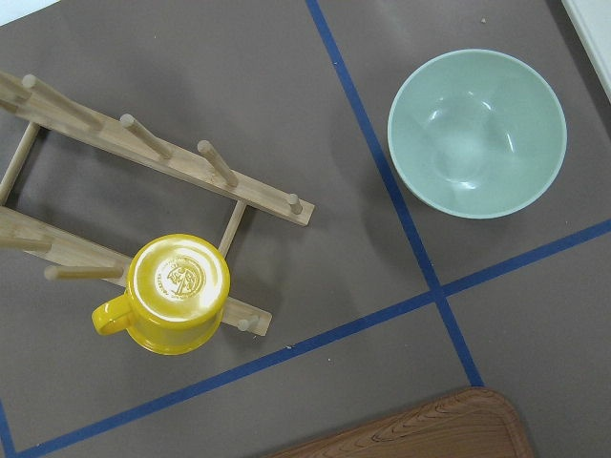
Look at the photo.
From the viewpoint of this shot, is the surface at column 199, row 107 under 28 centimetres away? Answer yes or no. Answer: no
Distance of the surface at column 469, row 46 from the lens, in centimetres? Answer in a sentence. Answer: Along the camera's viewing axis, the surface at column 469, row 46 is 40.5 centimetres out.
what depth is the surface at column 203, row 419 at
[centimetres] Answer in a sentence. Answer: The surface at column 203, row 419 has a depth from the camera of 38.1 centimetres.
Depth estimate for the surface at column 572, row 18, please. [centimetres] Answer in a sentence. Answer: The depth of the surface at column 572, row 18 is 39.8 centimetres.
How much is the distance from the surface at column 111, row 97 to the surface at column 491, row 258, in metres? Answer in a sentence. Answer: A string stretched from the surface at column 111, row 97 to the surface at column 491, row 258 would measure 0.379 metres.
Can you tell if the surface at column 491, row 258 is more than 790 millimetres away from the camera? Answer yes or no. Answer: no
